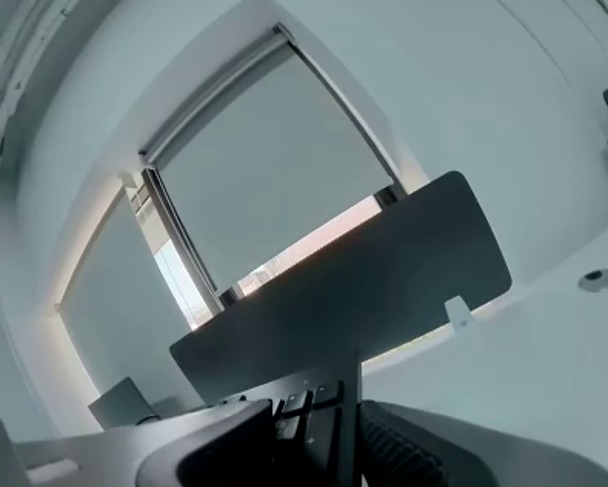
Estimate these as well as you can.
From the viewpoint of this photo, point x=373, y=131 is 0.603 m away.
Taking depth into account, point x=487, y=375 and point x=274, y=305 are 0.366 m apart.
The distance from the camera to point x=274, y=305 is 0.435 m.
